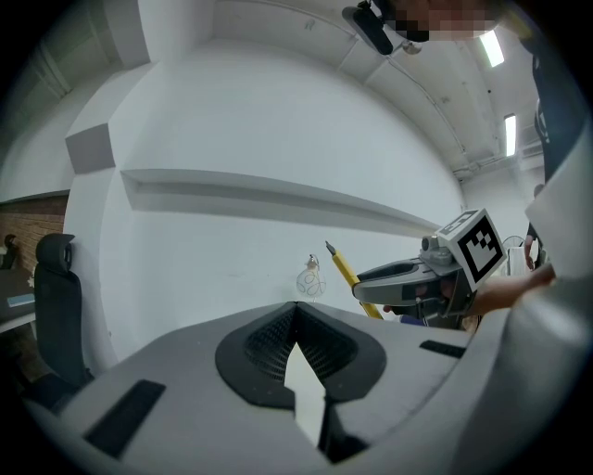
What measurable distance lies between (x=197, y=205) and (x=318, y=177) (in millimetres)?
597

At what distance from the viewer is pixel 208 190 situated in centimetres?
61.0

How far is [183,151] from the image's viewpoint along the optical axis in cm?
44.0

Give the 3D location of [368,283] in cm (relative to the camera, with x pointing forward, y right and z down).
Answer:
(16.7, 9.7, 6.4)

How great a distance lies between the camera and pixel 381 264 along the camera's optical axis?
37.95 inches

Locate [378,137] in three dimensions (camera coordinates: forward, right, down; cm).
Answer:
(85.6, 64.4, -75.5)

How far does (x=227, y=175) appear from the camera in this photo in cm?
52.8

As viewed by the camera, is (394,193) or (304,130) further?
(394,193)

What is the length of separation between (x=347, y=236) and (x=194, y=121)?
41.56 inches

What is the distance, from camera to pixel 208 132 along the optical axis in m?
0.48

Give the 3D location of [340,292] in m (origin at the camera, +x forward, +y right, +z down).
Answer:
(0.822, 0.286, 0.362)

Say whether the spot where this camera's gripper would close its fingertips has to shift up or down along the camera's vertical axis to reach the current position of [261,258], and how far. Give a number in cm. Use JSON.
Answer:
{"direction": "down", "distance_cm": 6.2}

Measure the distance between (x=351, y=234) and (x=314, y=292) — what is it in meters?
0.51

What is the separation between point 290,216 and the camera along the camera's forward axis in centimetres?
74.4

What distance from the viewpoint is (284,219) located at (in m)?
0.73

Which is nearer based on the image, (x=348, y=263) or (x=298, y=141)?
(x=298, y=141)

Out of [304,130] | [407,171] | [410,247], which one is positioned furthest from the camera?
[410,247]

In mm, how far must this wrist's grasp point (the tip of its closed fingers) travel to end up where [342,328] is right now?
46

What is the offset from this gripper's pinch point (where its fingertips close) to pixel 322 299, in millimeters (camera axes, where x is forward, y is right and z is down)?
(669, 157, 327)

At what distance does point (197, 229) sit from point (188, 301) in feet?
1.17

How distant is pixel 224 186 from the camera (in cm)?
62.9

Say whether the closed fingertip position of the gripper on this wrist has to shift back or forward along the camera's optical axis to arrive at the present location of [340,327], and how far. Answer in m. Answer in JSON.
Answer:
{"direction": "back", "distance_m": 0.040}

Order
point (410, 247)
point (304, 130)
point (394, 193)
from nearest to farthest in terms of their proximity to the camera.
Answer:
1. point (304, 130)
2. point (394, 193)
3. point (410, 247)

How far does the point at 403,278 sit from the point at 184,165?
0.73 metres

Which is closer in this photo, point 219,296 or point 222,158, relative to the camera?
point 222,158

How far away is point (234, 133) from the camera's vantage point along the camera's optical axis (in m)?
0.52

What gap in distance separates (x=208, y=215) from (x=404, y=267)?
29.18 inches
